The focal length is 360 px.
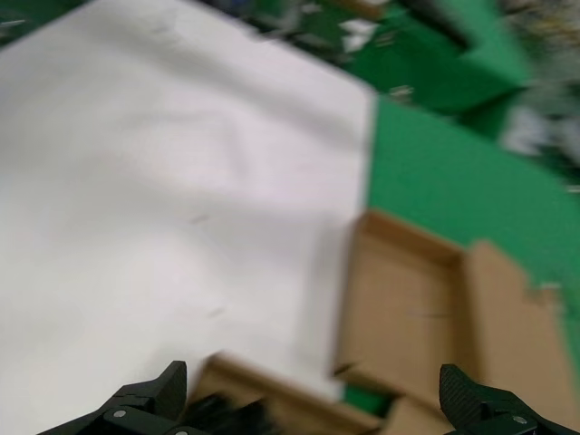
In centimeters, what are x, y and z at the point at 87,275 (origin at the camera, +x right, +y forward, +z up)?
(-22.2, 38.2, -6.0)

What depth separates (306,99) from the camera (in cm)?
73.4

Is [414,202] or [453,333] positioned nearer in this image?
[453,333]

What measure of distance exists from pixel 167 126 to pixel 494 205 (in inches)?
25.97

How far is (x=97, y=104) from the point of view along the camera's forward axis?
0.53 m

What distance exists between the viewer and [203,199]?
0.49 m

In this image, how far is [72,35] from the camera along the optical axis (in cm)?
60.2

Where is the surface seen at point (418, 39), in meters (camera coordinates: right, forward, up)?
(0.422, 1.178, 0.604)

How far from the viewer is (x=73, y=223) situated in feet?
1.34

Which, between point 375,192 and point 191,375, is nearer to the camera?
point 191,375

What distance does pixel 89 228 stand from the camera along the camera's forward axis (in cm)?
41.3

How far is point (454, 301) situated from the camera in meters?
0.53

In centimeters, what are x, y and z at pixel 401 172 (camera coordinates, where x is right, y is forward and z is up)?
(21.5, 69.4, 9.2)

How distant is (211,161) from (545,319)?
2.003 feet

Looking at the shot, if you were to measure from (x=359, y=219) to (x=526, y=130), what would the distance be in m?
3.12

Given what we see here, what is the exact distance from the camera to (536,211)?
2.581ft

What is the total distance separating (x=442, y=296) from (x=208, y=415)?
38.7cm

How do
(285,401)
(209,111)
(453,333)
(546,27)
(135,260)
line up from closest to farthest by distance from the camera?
(285,401) < (135,260) < (453,333) < (209,111) < (546,27)

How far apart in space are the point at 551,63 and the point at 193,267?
213.93 inches

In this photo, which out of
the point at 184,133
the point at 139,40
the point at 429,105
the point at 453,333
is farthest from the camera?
the point at 429,105

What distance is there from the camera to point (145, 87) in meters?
0.59

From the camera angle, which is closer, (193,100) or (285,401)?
(285,401)

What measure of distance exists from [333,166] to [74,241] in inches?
16.38
